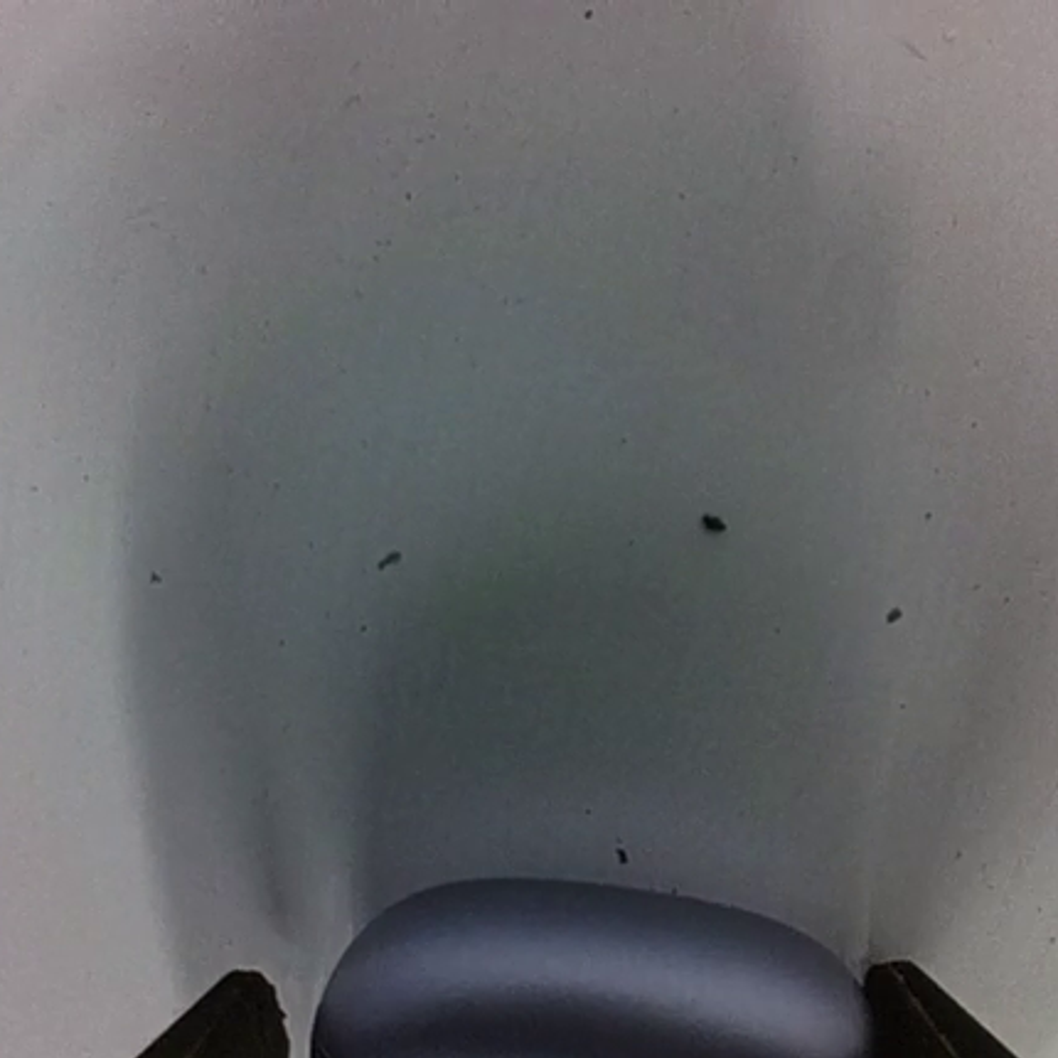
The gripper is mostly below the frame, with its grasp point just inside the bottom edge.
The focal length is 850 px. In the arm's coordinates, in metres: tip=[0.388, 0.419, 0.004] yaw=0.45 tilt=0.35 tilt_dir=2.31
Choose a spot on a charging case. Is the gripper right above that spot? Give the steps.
Charging case: pixel (513, 1032)
Going straight down, the gripper lands at: (570, 1024)
Gap right in the picture ≈ -0.002 m
Gap up in the picture ≈ 0.013 m
Picture right, in the arm's axes = (cos(yaw), sin(yaw)) = (cos(0.45), sin(0.45)) = (0.900, 0.435)
Picture up, in the arm's axes = (-sin(yaw), cos(yaw)) = (-0.435, 0.900)
Move = gap right * picture right + gap up * picture up = -0.002 * (0.900, 0.435) + 0.013 * (-0.435, 0.900) = (-0.007, 0.011) m
Target = tip + move = (0.388, 0.419) + (-0.007, 0.011) = (0.381, 0.430) m
Length of the move = sqrt((-0.007)^2 + 0.011^2) = 0.013 m
Lined up (within 0.02 m)? 0.013 < 0.02, so yes
